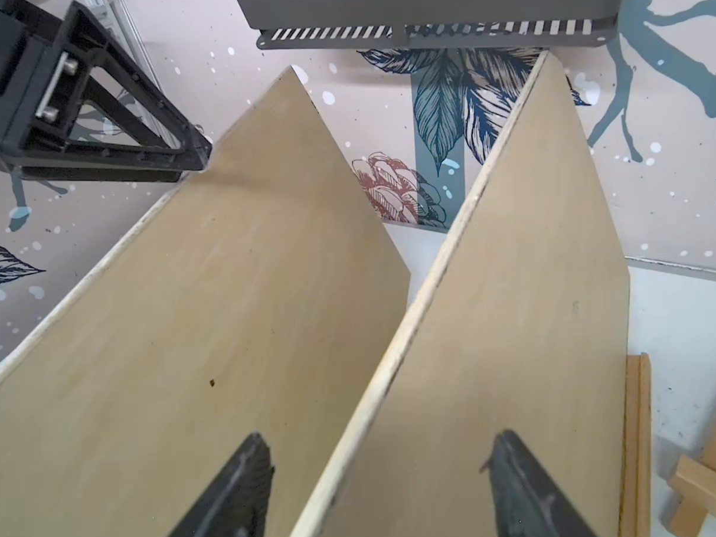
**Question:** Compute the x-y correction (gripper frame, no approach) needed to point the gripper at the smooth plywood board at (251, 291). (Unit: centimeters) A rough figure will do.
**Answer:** Left 9 centimeters; down 7 centimeters

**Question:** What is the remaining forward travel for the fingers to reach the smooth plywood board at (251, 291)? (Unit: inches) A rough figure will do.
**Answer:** 6 inches

